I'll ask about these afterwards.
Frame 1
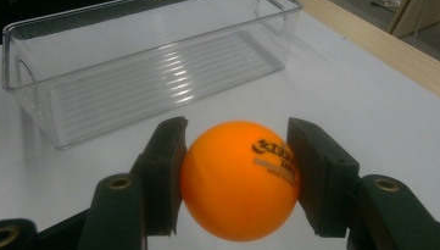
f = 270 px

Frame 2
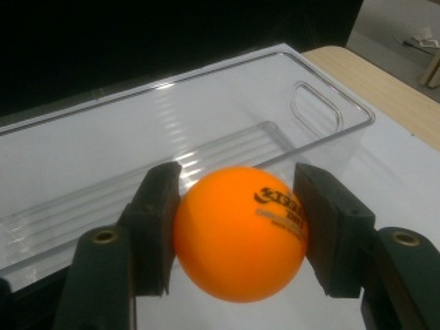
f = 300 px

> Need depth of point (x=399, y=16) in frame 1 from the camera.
Roughly 144.7 centimetres.
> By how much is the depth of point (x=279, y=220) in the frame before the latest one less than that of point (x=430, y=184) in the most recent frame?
16.7 centimetres.
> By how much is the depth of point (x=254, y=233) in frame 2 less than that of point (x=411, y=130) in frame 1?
17.8 centimetres.
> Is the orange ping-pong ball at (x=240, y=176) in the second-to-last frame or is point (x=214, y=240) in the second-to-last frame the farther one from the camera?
Point (x=214, y=240) in the second-to-last frame.
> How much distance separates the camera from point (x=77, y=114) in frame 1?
Roughly 21.7 centimetres.
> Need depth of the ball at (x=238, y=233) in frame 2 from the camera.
Roughly 7.1 centimetres.
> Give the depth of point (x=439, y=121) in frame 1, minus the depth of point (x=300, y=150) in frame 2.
8.5 centimetres.
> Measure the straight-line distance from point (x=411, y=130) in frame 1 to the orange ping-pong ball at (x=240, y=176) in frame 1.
Roughly 24.6 centimetres.
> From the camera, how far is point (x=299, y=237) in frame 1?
Roughly 18.8 centimetres.
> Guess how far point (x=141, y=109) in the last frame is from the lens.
Roughly 21.4 centimetres.
